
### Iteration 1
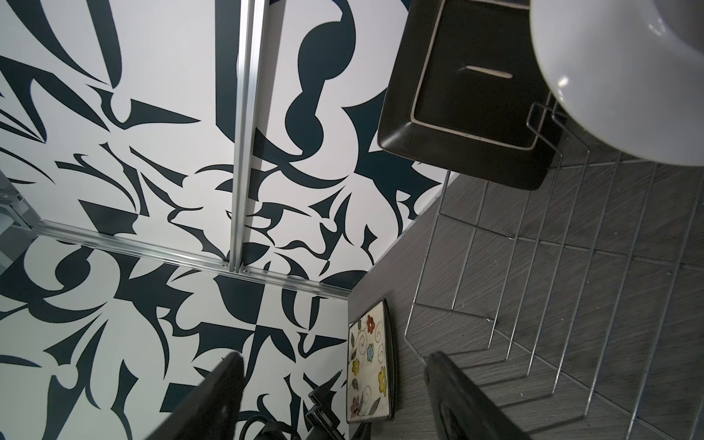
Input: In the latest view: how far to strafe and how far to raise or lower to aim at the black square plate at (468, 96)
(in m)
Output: Approximately 0.153 metres to the right and 0.083 metres up.

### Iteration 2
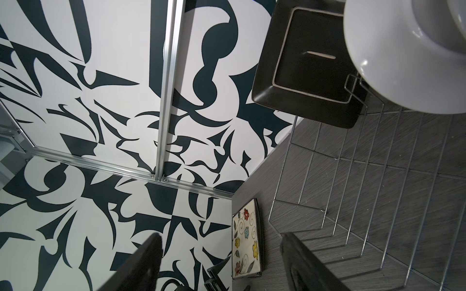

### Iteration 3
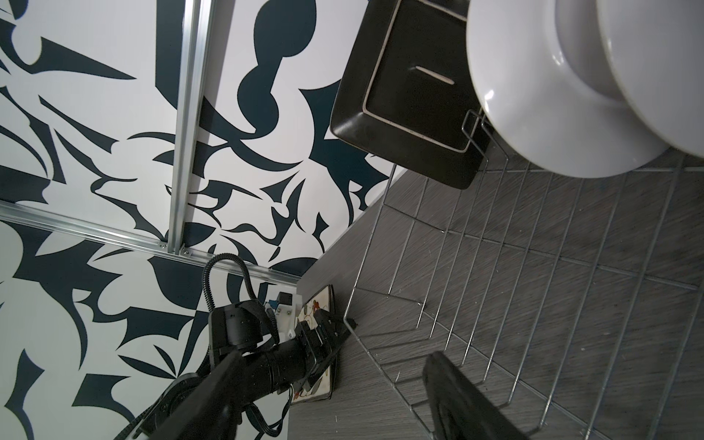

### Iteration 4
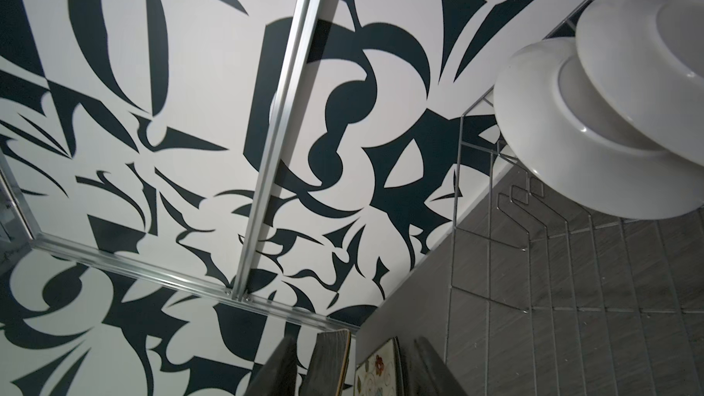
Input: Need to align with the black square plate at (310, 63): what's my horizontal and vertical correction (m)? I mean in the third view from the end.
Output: 0.163 metres to the right and 0.083 metres up, then it's aligned.
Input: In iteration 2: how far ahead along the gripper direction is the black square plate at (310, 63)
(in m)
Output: 0.265 metres or so.
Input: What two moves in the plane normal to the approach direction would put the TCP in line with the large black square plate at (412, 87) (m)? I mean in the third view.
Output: Adjust 0.095 metres to the right and 0.091 metres up.
